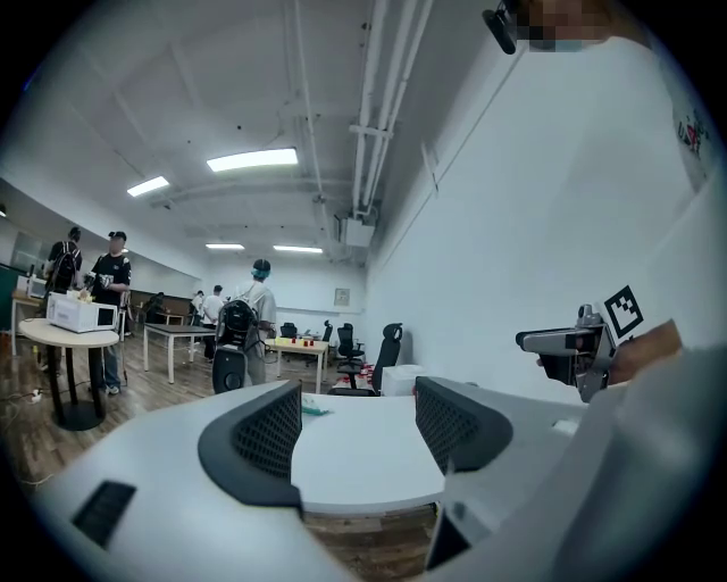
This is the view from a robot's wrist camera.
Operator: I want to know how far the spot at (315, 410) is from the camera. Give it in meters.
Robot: 0.59
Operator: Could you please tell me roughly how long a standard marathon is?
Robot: A standard marathon is about 42.2 kilometres long.
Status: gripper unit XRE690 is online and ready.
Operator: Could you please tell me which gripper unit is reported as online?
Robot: The unit reported as online is XRE690.
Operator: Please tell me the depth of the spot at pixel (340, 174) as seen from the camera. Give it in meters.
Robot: 2.68
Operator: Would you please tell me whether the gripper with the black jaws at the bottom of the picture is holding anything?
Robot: No, its jaws are open and it isn't holding anything.
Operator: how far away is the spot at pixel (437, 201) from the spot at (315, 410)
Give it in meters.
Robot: 1.49
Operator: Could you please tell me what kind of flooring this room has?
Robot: Brown wood-look flooring.
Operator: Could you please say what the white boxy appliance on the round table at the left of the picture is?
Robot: It looks like a white microwave oven.
